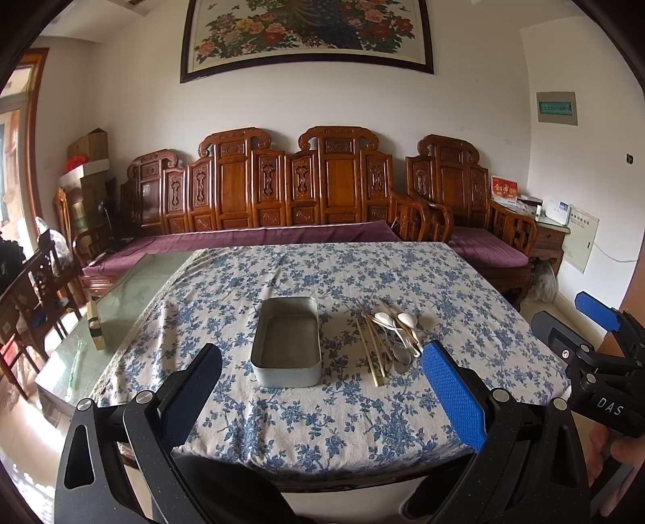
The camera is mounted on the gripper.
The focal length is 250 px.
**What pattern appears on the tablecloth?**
Blue floral print on white

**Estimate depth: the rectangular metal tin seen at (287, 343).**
0.50 metres

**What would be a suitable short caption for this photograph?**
Robot grippers at a dining table

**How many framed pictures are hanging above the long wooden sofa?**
One

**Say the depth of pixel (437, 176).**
1.50 metres

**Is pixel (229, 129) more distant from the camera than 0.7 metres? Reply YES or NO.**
YES

